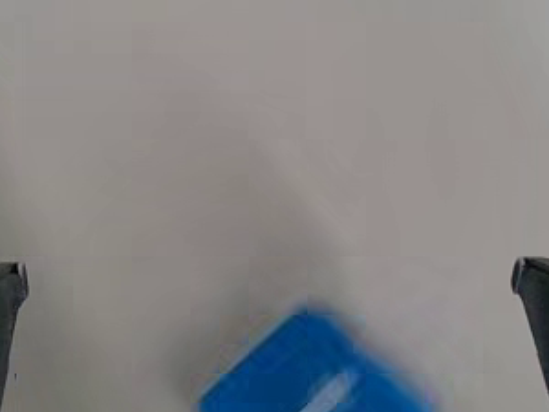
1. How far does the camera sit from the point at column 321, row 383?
roughly 126 mm
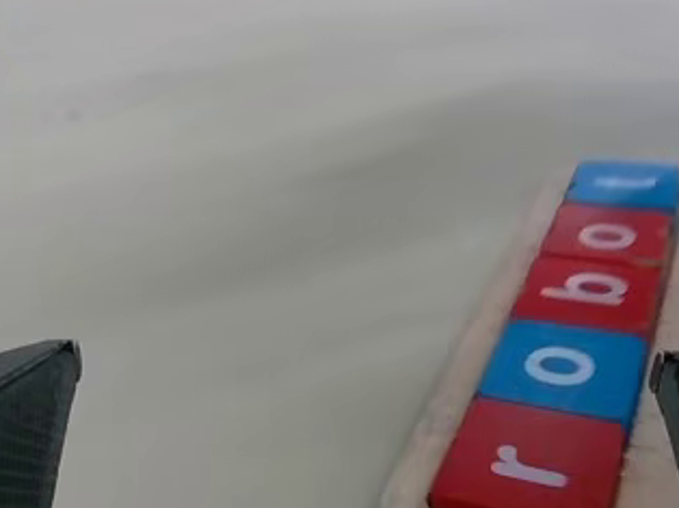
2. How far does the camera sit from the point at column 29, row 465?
roughly 82 mm
